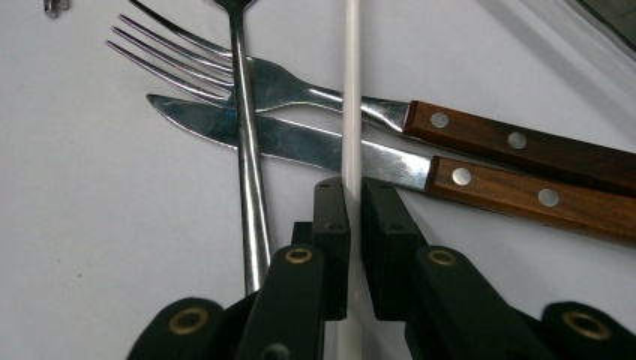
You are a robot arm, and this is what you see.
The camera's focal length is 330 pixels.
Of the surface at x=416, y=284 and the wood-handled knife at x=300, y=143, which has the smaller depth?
The surface at x=416, y=284.
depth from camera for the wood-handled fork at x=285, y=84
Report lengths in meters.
0.123 m.
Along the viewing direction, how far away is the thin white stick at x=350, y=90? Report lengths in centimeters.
11.9 cm.
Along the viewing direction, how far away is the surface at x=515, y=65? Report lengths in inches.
5.0 in.
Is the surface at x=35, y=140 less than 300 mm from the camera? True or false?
True.
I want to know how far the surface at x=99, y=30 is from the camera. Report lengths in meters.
0.132 m.
